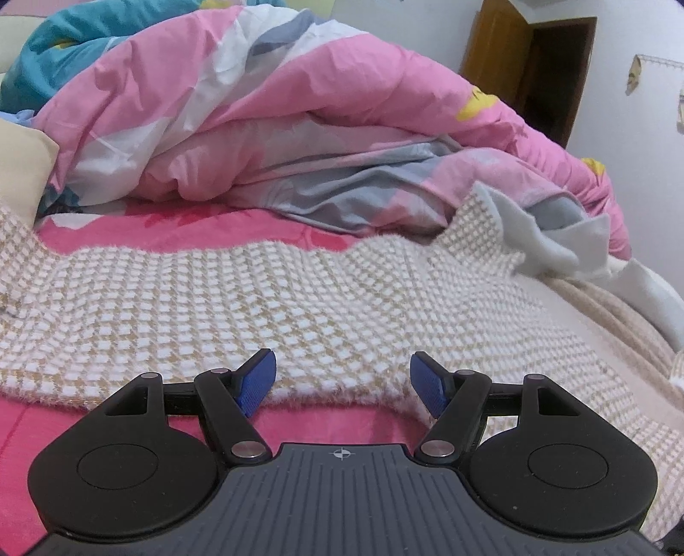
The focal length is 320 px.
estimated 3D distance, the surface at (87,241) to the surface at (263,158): 21.1 cm
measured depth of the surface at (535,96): 200.2 cm
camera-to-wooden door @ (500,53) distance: 180.4 cm
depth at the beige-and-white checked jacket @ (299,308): 22.0 cm
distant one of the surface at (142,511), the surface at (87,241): The surface at (87,241)
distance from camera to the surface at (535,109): 201.2 cm
